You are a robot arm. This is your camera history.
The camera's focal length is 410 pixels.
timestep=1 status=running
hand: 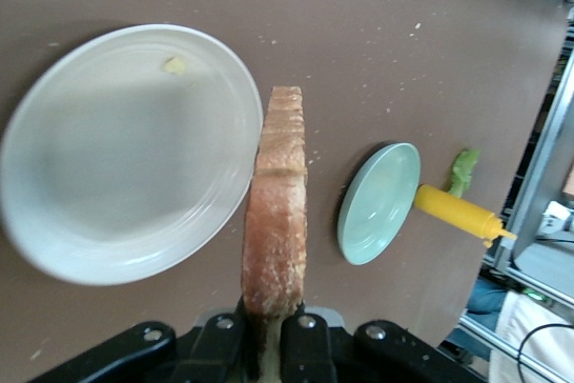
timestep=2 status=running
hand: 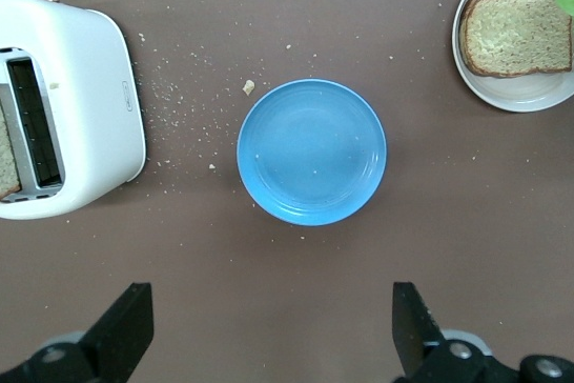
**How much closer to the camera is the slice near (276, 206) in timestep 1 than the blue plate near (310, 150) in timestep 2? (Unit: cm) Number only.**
44.3

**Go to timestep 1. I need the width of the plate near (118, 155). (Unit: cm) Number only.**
19.7

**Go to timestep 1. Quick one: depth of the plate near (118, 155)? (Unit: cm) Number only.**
28.9

